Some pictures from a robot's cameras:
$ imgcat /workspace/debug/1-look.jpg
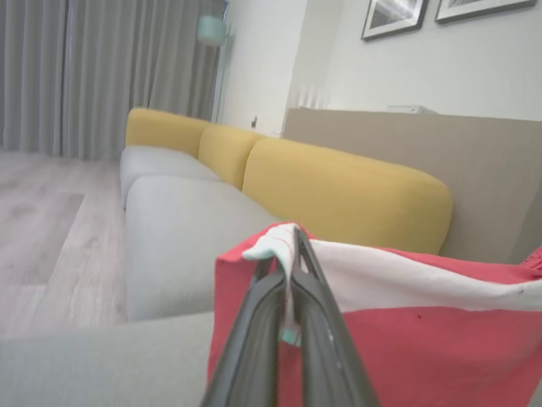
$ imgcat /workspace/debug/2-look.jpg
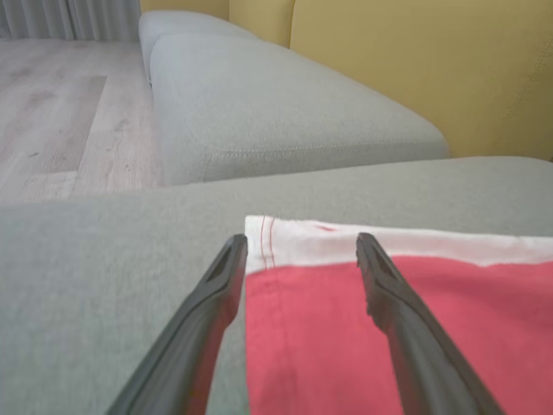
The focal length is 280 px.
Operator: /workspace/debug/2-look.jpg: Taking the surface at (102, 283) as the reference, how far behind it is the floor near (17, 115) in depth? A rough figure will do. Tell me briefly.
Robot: Close to 109 centimeters.
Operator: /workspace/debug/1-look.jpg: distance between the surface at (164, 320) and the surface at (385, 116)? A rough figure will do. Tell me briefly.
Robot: ~115 centimeters
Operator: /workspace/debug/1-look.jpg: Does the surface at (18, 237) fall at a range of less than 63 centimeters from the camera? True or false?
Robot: False
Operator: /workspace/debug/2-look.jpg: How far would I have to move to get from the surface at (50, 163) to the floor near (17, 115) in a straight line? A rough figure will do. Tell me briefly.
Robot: Roughly 52 centimeters in a straight line.
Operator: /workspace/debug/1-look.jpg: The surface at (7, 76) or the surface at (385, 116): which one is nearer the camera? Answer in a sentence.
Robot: The nearer one is the surface at (385, 116).
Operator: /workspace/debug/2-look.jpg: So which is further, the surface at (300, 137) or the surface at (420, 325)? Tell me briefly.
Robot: Probably the surface at (300, 137).
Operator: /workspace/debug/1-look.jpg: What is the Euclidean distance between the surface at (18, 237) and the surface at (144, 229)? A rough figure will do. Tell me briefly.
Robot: Roughly 87 centimeters in a straight line.
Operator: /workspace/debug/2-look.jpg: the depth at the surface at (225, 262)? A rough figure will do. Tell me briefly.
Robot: Around 9 centimeters.
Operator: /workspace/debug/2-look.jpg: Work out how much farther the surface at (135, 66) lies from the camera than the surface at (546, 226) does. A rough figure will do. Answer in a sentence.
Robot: I'd say 186 centimeters.
